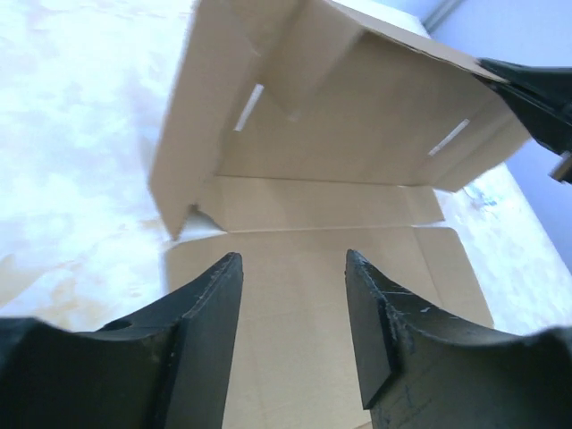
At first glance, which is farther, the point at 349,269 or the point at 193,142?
the point at 193,142

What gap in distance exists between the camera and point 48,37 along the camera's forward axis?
30.4 cm

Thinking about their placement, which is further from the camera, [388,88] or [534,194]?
[534,194]

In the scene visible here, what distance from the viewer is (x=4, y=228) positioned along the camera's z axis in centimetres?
22.9

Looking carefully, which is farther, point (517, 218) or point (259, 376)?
point (517, 218)

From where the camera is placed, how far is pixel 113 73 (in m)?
0.322

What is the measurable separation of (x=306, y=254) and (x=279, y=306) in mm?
61

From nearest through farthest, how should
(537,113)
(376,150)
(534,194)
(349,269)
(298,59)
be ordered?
(349,269)
(298,59)
(537,113)
(376,150)
(534,194)

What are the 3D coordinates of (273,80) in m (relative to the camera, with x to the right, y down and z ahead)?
(-0.010, -0.080, 0.208)

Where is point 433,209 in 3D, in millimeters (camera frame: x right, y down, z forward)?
(198, -8, 485)

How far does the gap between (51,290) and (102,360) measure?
0.224 meters

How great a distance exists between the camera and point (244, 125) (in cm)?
28.0

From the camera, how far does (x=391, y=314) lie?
3.21 inches

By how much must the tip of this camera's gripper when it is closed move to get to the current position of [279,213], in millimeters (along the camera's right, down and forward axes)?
(-12, -21, 198)

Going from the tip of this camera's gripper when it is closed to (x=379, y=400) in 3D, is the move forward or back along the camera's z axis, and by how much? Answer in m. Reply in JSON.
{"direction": "back", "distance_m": 0.062}

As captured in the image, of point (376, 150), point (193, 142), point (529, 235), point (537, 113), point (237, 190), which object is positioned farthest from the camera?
point (529, 235)

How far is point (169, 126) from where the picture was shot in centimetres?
23.4

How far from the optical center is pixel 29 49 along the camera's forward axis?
29.0cm

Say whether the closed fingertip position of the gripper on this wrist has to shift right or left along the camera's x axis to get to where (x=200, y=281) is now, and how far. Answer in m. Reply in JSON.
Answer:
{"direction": "left", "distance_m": 0.029}

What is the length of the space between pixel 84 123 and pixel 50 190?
6.8 cm

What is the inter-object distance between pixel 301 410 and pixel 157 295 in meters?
0.145

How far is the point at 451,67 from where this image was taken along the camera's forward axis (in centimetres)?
28.6

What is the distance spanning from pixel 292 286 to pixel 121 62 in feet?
0.880

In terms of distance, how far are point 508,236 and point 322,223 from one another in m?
0.370

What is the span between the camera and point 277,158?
333 mm

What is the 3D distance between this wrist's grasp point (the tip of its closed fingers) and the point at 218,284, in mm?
51

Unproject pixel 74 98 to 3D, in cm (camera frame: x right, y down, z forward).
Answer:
(-18.2, -9.8, 29.2)
